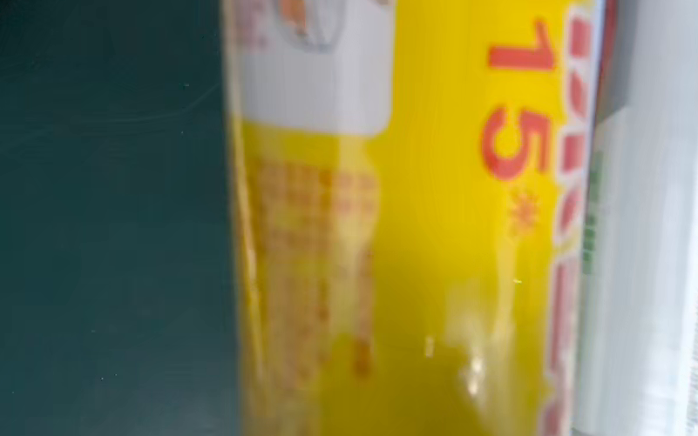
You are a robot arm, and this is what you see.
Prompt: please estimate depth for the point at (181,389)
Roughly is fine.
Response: About 25 cm

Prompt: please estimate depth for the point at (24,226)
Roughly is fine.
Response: About 23 cm

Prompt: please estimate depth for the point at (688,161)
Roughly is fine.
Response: About 19 cm

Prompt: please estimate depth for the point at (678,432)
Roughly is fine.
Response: About 19 cm

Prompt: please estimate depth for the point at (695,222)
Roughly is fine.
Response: About 18 cm

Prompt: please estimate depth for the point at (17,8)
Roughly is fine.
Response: About 23 cm

